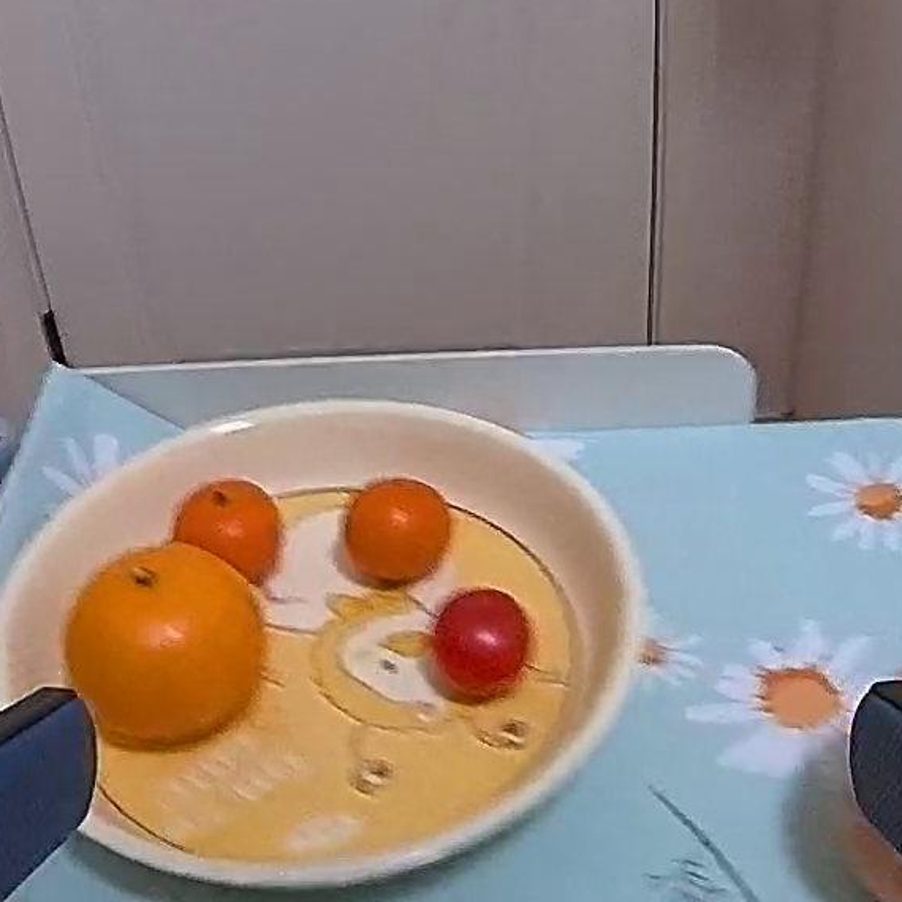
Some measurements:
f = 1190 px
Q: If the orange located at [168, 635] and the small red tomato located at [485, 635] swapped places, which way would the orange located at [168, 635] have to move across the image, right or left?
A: Right
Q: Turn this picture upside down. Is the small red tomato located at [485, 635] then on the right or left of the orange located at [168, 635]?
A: Left
